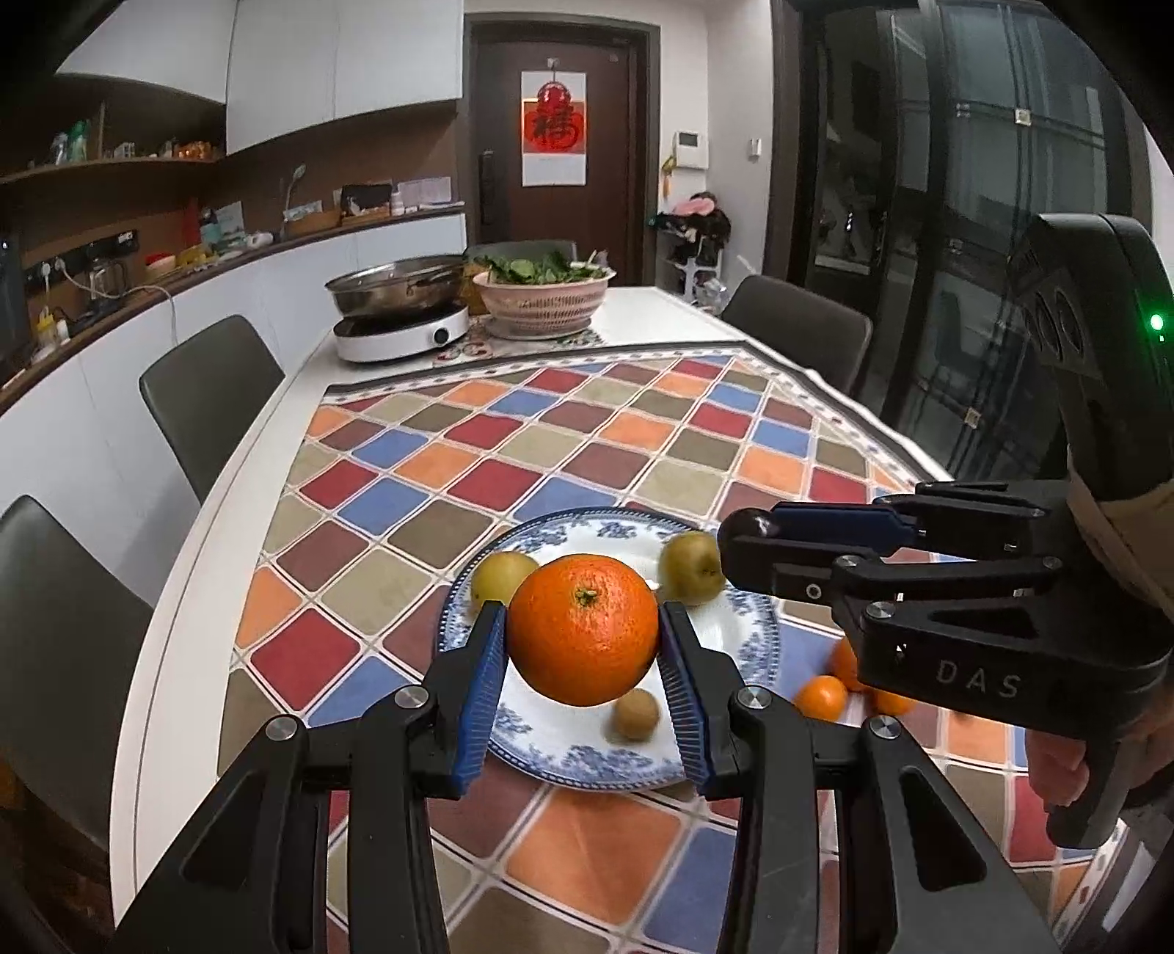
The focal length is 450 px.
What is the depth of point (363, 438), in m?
0.48
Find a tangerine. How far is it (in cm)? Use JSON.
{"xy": [841, 664], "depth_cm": 23.0}
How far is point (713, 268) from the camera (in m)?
1.92
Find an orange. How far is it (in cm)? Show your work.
Position in the image: (580, 621)
Endpoints: (506, 630), (657, 630)
Apparent size = 657 − 506 = 151 px
True size ≈ 3.6 cm
Distance from the camera = focal length × true size / apparent size = 450 × 3.6 / 151 = 10.7 cm
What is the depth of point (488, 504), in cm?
38.5
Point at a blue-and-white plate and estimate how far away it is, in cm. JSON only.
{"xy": [560, 743], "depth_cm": 21.2}
